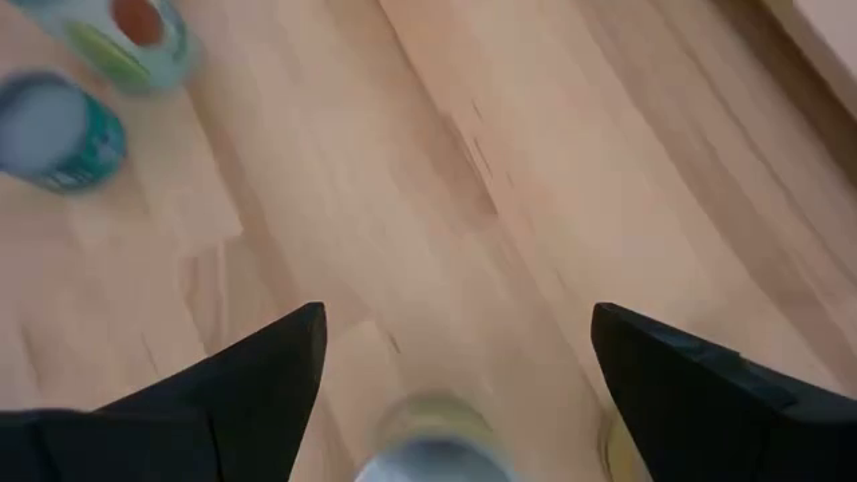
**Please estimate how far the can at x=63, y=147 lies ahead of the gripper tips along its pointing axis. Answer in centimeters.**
14.8 centimeters

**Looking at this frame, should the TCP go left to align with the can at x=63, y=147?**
yes

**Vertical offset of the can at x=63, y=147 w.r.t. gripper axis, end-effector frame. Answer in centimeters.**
up: 2.1 centimeters

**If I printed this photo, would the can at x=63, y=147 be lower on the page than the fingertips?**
no

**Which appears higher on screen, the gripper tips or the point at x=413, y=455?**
the gripper tips

